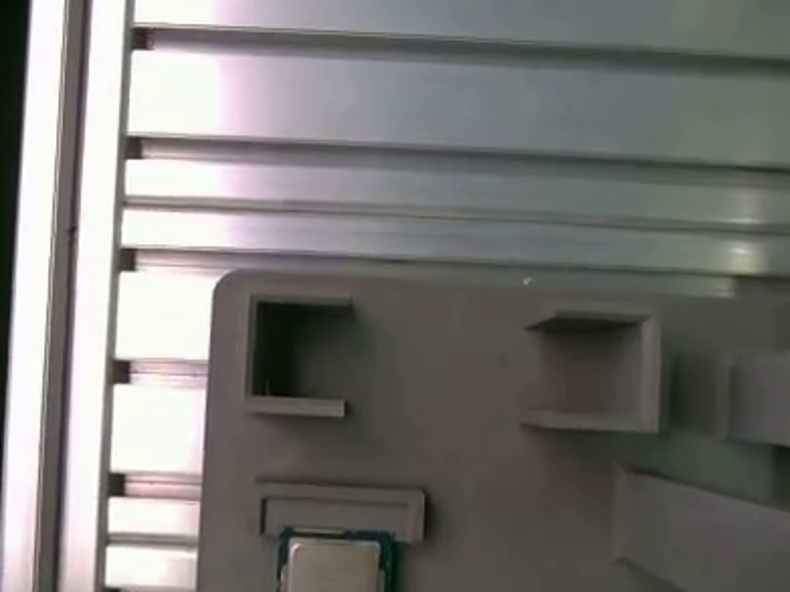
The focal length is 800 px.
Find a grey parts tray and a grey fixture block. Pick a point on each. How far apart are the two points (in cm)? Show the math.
Grey parts tray: at (457, 419), depth ≈ 27.2 cm
Grey fixture block: at (287, 506), depth ≈ 26.2 cm
Difference across the image ≈ 6.3 cm
Depth difference = 27.2 − 26.2 = 1.0 cm
Straight-line distance = √(difference across the image² + depth difference²) = √(6.3² + 1.0²) = 6.4 cm
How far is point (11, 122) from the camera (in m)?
1.132
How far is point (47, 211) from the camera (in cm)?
28.0
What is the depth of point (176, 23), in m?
0.284
